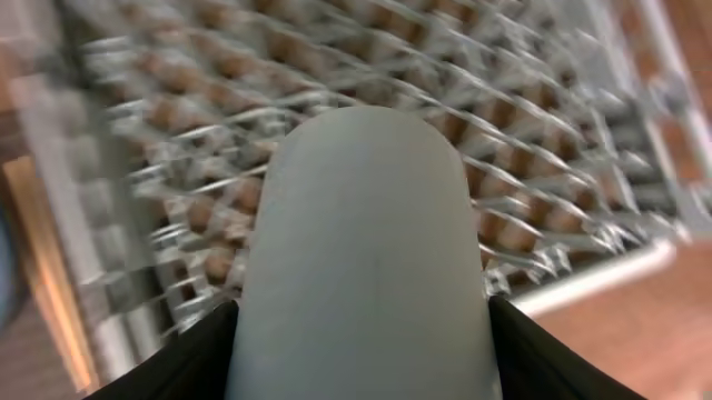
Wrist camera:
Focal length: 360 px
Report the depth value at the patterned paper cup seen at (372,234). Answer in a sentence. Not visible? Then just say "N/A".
N/A
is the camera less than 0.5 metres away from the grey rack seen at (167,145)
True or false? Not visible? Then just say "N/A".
true
